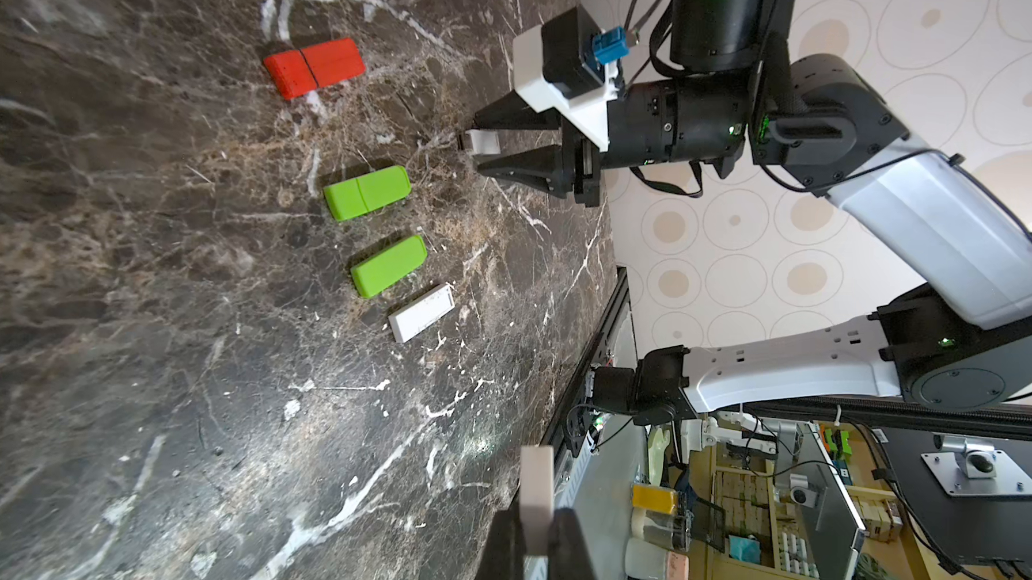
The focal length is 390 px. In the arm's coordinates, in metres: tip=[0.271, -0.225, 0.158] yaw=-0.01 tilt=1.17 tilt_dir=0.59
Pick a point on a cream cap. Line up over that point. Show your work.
Cream cap: pixel (537, 480)
Where the gripper would land: (220, 453)
Offset right in the image ~ -0.005 m (measured in the arm's xy plane; from this camera angle, the point appears right of the landing spot)
Offset up in the image ~ 0.013 m (measured in the arm's xy plane; from this camera angle, the point appears below the landing spot)
Image right, in the arm's axes = (cos(yaw), sin(yaw)) = (cos(-0.01), sin(-0.01)) = (1.000, -0.010)
Image up, in the arm's axes = (-sin(yaw), cos(yaw)) = (0.010, 1.000)
Move = offset right * image right + offset up * image up = -0.005 * (1.000, -0.010) + 0.013 * (0.010, 1.000) = (-0.005, 0.013) m
New position = tip + move = (0.271, -0.225) + (-0.005, 0.013) = (0.266, -0.212) m
Length of the move = sqrt((-0.005)**2 + 0.013**2) = 0.014 m
Lined up to begin with (within 0.02 m)? 0.014 < 0.02, so yes
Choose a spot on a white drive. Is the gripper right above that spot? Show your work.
White drive: pixel (420, 321)
Where the gripper would land: (220, 453)
Offset right in the image ~ 0.108 m
Offset up in the image ~ 0.057 m
Image right, in the arm's axes = (cos(yaw), sin(yaw)) = (cos(-0.01), sin(-0.01)) = (1.000, -0.010)
Image up, in the arm's axes = (-sin(yaw), cos(yaw)) = (0.010, 1.000)
Move = offset right * image right + offset up * image up = 0.108 * (1.000, -0.010) + 0.057 * (0.010, 1.000) = (0.109, 0.056) m
New position = tip + move = (0.271, -0.225) + (0.109, 0.056) = (0.380, -0.169) m
Length of the move = sqrt(0.109**2 + 0.056**2) = 0.123 m
Lined up (within 0.02 m)? 0.123 >= 0.02, so no
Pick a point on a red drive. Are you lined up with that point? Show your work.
Red drive: pixel (314, 67)
Where the gripper would land: (220, 453)
Offset right in the image ~ 0.025 m
Offset up in the image ~ 0.173 m
Image right, in the arm's axes = (cos(yaw), sin(yaw)) = (cos(-0.01), sin(-0.01)) = (1.000, -0.010)
Image up, in the arm's axes = (-sin(yaw), cos(yaw)) = (0.010, 1.000)
Move = offset right * image right + offset up * image up = 0.025 * (1.000, -0.010) + 0.173 * (0.010, 1.000) = (0.027, 0.173) m
New position = tip + move = (0.271, -0.225) + (0.027, 0.173) = (0.298, -0.052) m
Length of the move = sqrt(0.027**2 + 0.173**2) = 0.175 m
Lined up (within 0.02 m)? 0.175 >= 0.02, so no
